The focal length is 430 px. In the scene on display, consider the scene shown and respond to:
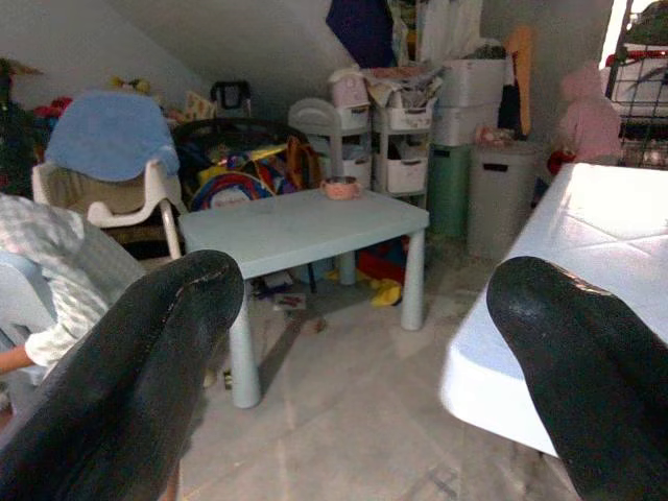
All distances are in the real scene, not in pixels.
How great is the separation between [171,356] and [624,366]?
0.072 meters

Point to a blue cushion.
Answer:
(105, 158)

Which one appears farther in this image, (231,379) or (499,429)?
(231,379)

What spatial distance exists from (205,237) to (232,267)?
116.6 centimetres

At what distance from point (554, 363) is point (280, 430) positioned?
1.099 m

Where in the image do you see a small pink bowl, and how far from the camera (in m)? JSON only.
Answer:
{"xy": [340, 188], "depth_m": 1.457}

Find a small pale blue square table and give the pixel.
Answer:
[303,224]

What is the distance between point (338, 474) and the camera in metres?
0.952

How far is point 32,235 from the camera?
80.0 centimetres

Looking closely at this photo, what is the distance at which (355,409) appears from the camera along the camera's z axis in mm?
1120

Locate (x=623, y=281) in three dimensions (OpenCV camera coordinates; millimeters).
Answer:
(262, 30, 384)

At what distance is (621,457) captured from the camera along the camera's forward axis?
0.216 ft

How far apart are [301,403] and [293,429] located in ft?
0.287

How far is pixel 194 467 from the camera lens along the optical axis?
98.8 centimetres

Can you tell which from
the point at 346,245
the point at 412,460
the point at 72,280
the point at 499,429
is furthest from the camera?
the point at 346,245

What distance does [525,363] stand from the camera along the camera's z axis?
0.291ft

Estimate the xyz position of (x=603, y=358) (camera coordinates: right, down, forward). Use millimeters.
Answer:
(43, 18, 68)

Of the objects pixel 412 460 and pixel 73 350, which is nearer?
pixel 73 350

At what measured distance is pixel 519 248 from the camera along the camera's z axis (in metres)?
0.448

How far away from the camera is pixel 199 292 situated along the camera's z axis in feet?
0.263
